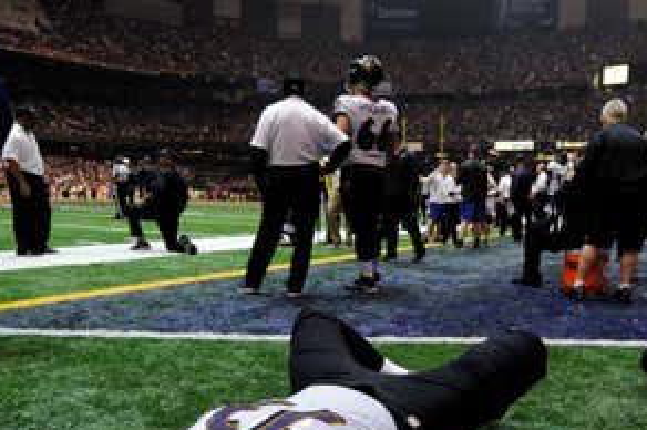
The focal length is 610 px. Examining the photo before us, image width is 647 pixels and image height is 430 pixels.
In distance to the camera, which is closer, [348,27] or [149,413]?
[149,413]

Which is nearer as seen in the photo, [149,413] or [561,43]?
[149,413]

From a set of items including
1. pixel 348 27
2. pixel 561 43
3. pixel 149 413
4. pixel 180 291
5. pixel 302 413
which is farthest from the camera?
pixel 348 27

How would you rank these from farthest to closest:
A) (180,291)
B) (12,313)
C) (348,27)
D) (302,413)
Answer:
(348,27)
(180,291)
(12,313)
(302,413)

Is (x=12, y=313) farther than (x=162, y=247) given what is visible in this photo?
No

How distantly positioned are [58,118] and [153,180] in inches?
1231

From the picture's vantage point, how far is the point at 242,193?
1435 inches

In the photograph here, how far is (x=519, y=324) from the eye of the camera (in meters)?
4.10

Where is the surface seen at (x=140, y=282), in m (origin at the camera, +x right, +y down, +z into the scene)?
(-1.65, 0.66, 5.97)

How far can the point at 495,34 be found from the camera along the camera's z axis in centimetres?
4315

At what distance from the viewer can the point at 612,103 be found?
493cm

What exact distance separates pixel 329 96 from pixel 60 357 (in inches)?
1578

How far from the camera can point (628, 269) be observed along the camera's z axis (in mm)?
5130

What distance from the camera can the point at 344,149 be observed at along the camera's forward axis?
4.95 metres

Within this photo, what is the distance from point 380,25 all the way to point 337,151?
43.4 m

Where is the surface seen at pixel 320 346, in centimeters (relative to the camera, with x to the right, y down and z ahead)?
(0, 47, 216)

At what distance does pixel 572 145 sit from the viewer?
34328 mm

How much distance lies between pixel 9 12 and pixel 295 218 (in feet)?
130

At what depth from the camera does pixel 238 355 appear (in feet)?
10.7

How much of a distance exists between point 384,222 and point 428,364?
513 centimetres

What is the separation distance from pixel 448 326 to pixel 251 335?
4.29 ft

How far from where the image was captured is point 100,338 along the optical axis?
3676 mm

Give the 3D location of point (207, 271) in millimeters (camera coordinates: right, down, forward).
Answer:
(-1215, 650, 6879)
